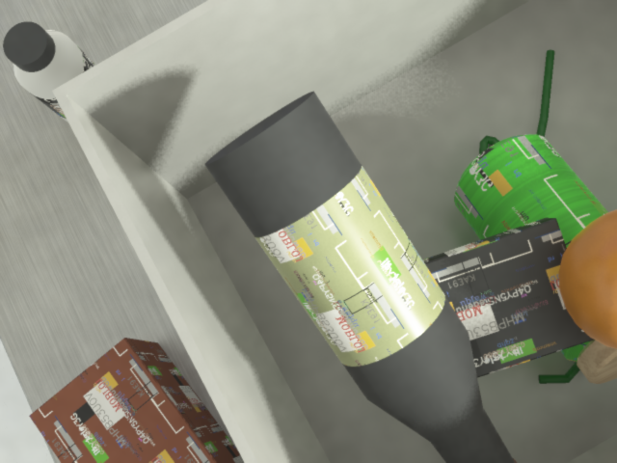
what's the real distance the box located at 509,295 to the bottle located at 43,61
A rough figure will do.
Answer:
33 centimeters
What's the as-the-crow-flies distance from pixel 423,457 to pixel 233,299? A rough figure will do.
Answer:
17 centimeters
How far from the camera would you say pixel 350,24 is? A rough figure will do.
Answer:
46 centimeters
